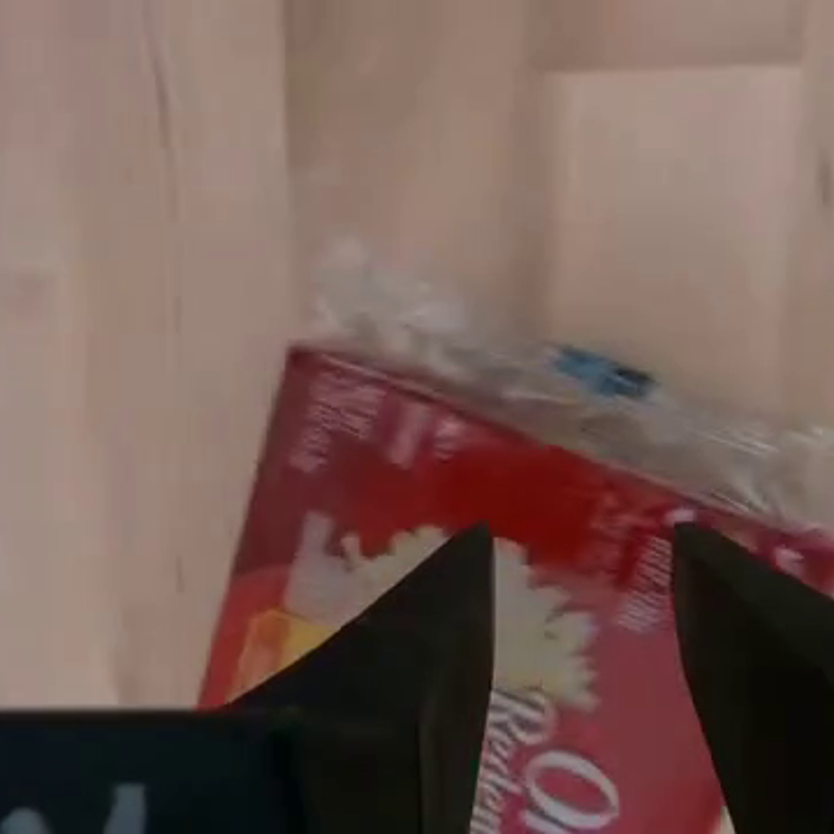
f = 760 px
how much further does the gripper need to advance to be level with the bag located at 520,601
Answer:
0.6 in.
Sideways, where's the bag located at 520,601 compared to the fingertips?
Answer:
Left by 0.4 in.
